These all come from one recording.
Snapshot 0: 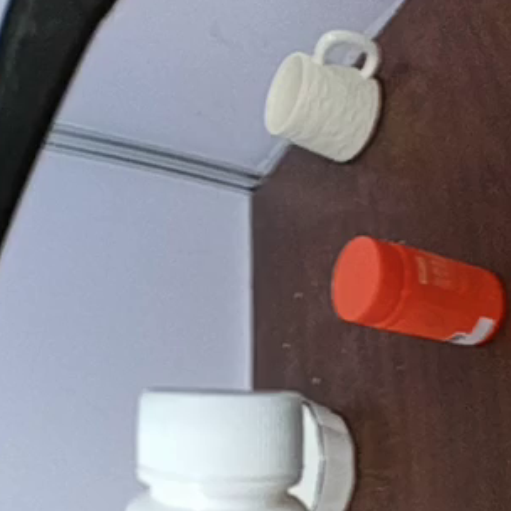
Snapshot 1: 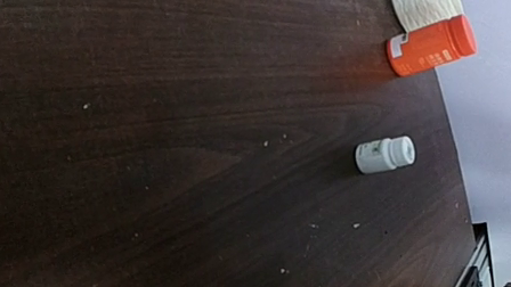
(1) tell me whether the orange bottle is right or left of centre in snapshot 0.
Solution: right
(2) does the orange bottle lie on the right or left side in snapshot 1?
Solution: right
